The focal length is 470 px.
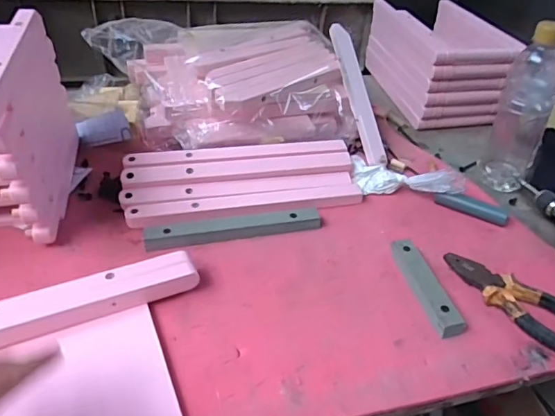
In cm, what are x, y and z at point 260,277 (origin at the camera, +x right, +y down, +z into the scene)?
(-1.6, 6.5, 43.6)

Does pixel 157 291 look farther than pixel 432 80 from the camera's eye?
No

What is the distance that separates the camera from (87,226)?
48.8cm

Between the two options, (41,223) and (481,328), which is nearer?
(481,328)

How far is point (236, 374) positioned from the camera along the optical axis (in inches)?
14.07

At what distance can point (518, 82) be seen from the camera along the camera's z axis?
493 mm

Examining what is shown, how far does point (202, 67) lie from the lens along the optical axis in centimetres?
57.1

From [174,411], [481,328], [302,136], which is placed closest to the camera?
[174,411]

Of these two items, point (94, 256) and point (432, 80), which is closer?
point (94, 256)

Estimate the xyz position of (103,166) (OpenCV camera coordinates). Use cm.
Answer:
(-20.4, -4.9, 56.2)

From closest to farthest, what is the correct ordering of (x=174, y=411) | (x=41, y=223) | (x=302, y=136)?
1. (x=174, y=411)
2. (x=41, y=223)
3. (x=302, y=136)

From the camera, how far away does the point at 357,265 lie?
446mm

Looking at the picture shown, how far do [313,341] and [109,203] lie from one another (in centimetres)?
27.6

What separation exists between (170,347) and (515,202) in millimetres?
417

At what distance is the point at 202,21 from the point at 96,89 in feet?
0.84

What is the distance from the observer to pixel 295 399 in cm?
33.9

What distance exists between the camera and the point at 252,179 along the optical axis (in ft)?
1.73

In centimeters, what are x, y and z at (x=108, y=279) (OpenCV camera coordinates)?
(-14.0, 6.0, 39.7)

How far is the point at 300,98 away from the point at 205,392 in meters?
0.35

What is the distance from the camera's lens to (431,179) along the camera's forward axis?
0.50 meters

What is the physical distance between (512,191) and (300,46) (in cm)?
33.9

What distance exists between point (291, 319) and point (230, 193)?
0.17 meters

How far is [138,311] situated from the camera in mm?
390
